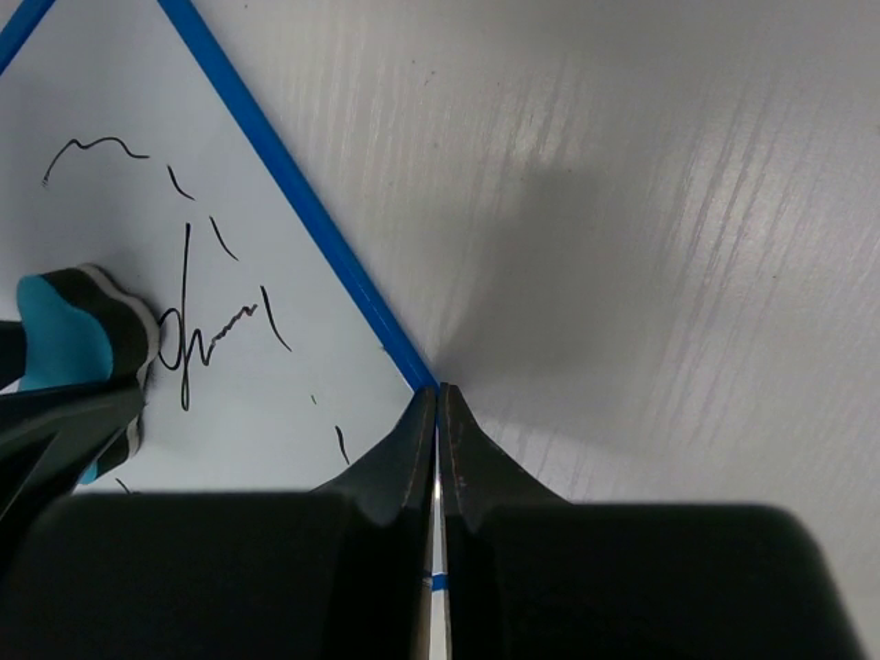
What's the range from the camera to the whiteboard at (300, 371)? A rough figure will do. 16 cm
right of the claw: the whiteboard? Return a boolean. False
